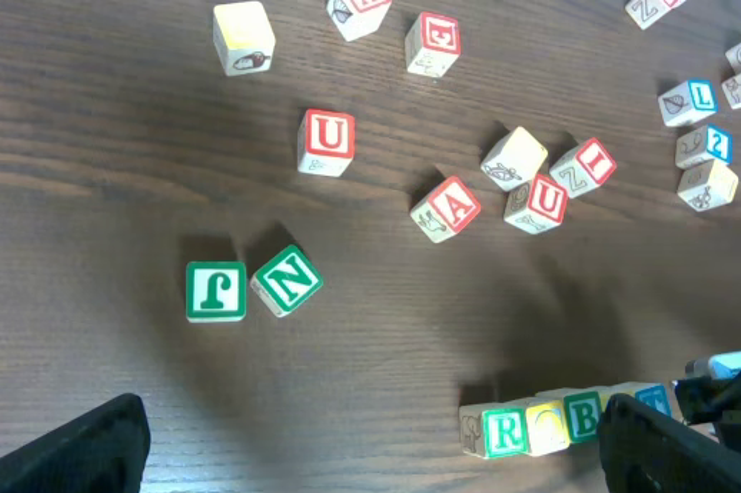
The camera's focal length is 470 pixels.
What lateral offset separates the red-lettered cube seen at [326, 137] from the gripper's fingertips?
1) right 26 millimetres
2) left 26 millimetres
2) left 26 millimetres
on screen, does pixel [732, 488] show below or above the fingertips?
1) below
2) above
1) below
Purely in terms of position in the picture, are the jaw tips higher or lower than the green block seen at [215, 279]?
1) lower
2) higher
1) lower
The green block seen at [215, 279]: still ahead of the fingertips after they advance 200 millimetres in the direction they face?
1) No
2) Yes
1) No
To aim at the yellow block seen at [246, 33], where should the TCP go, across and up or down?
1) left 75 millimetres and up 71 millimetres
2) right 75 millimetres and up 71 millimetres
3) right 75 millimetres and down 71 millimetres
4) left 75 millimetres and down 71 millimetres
1) left 75 millimetres and up 71 millimetres
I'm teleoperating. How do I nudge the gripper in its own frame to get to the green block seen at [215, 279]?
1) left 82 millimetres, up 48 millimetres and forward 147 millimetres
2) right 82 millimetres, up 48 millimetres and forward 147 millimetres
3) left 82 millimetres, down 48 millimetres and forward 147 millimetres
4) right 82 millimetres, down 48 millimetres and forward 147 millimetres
3) left 82 millimetres, down 48 millimetres and forward 147 millimetres
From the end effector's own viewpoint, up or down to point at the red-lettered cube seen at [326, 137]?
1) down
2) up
2) up
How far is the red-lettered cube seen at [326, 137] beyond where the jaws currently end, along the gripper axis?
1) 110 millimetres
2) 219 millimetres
2) 219 millimetres
